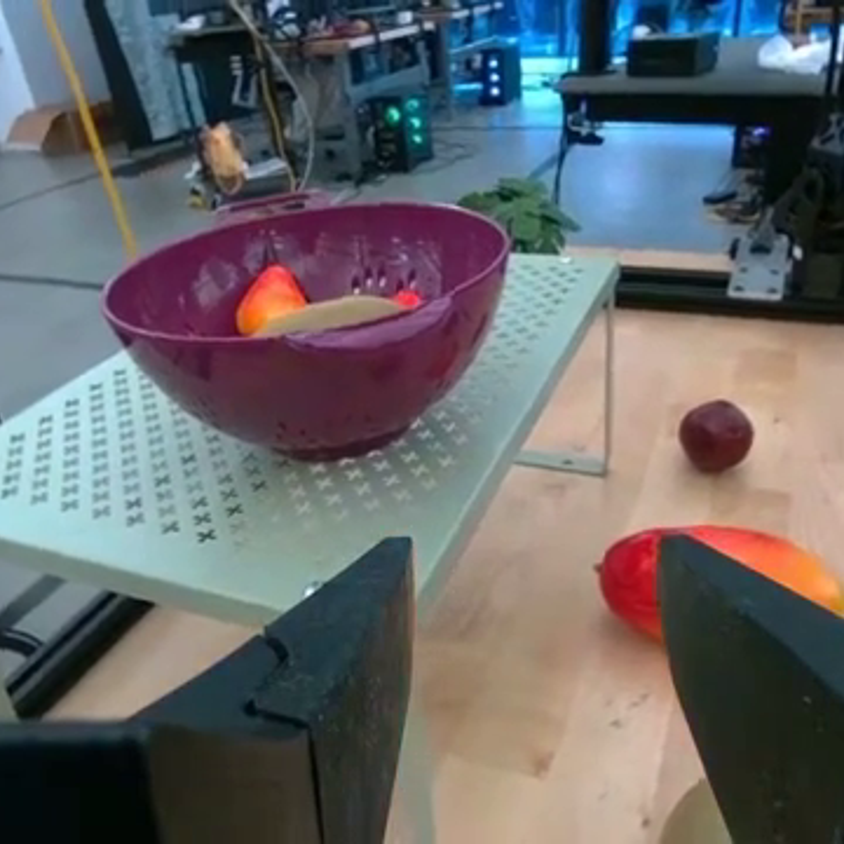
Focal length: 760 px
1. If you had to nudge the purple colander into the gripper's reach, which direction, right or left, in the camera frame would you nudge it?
right
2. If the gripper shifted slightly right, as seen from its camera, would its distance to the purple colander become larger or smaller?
larger
